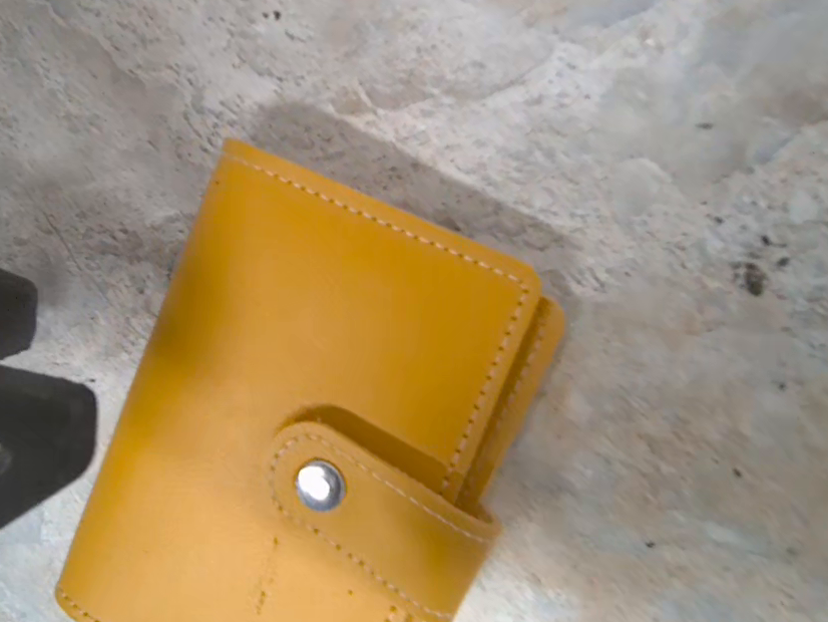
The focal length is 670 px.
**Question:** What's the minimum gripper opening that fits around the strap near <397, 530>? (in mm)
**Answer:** 20 mm

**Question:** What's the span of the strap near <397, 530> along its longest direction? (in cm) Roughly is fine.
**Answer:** 4 cm

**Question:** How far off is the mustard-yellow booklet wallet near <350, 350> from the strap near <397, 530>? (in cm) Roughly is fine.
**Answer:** 3 cm

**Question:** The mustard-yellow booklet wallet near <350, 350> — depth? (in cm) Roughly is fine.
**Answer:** 14 cm

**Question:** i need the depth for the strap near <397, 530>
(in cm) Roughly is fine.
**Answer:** 13 cm

